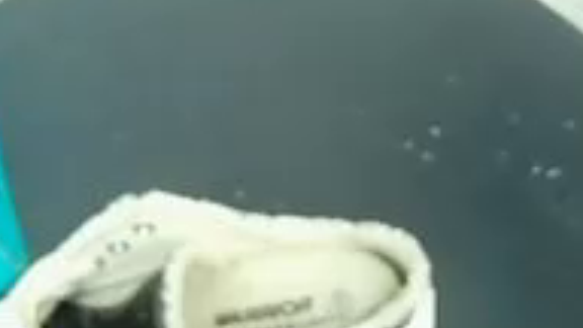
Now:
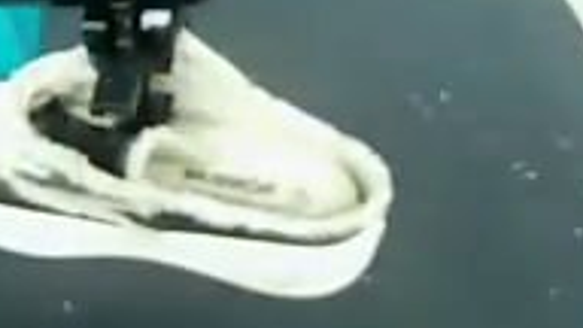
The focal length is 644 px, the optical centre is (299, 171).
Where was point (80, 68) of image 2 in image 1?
[73, 265]
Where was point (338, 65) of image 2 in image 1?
[320, 145]
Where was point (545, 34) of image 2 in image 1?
[503, 23]
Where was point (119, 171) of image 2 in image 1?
out of view
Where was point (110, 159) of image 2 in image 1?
out of view
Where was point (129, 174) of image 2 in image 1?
out of view
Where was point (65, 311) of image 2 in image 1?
out of view
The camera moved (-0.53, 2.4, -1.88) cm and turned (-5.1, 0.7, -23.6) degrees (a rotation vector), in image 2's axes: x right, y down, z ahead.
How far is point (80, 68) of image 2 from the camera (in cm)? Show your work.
Match in image 1: (73, 265)
Lens distortion: too large to triangulate
Depth: about 30.4 cm
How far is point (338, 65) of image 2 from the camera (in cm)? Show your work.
Match in image 1: (320, 145)
Lens distortion: small
With the camera's turn undone = (320, 145) rotated by (5.1, -0.7, 23.6) degrees = (333, 98)
Shift in y = 98 - 65 = 33 px
Pixels from centre = 98 - 171 = -73 px
Depth = (focal length * move down - pixels from centre * move ahead) / shift = (644 * 2.4 - (-73) * (-1.88)) / 33 = (1545.6 - 137.24) / 33 = 1408.36 / 33 = 42.7 cm
